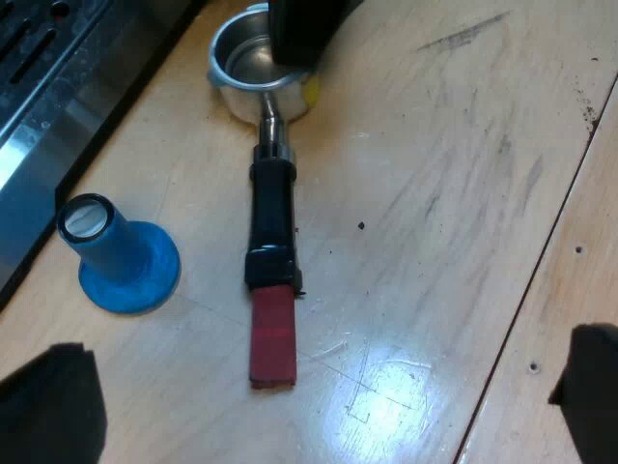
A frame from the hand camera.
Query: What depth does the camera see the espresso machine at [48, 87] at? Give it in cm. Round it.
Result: 30 cm from the camera.
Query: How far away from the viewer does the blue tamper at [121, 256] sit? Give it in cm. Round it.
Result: 27 cm.
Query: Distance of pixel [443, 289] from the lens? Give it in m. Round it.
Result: Roughly 0.31 m from the viewpoint.
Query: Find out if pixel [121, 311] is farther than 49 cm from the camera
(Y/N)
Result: N
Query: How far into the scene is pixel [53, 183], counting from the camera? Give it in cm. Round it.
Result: It's about 31 cm away.
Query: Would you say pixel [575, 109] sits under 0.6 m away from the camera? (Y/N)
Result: Y
